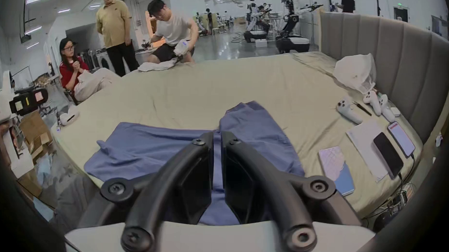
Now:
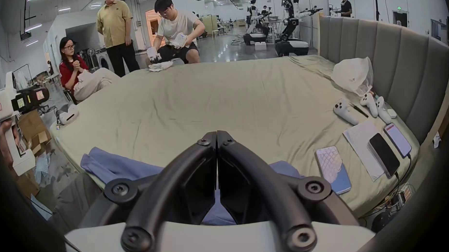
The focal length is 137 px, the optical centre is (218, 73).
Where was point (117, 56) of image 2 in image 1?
[117, 56]
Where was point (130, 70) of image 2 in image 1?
[130, 69]
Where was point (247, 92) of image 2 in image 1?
[247, 90]
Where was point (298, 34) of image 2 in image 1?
[299, 30]
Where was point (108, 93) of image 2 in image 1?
[108, 93]
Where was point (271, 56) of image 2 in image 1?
[271, 53]
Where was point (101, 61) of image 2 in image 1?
[101, 61]
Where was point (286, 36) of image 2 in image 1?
[287, 33]
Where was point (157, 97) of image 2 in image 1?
[157, 97]
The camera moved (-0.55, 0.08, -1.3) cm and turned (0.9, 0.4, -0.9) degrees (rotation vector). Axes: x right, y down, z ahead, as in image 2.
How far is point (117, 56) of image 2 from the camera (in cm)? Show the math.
In image 1: (117, 56)
Lens distortion: too large to triangulate
Depth ≈ 170.1 cm
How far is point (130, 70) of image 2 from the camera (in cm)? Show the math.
In image 1: (130, 69)
Lens distortion: too large to triangulate
Depth ≈ 190.3 cm
